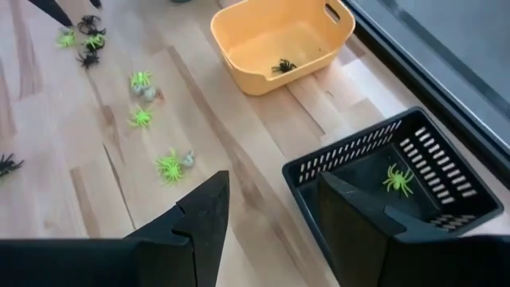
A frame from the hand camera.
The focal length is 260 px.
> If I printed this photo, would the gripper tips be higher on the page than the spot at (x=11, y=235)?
Yes.
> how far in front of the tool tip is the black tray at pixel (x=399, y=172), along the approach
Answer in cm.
15.0 cm.
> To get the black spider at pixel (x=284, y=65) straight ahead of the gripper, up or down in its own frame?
Up.
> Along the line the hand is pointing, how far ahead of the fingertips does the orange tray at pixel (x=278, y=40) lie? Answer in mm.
285 mm.
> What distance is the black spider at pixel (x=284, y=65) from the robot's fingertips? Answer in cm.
25.3 cm.
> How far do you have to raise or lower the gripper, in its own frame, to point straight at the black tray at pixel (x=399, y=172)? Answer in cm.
7.3 cm down.
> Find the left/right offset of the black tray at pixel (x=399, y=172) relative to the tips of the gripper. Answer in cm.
14.5 cm to the right.
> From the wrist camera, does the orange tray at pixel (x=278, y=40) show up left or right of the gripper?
Right.
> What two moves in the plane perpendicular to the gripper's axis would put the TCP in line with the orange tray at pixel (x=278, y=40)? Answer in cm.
2.3 cm to the right; 6.0 cm up.
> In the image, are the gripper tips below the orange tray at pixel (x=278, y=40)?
Yes.
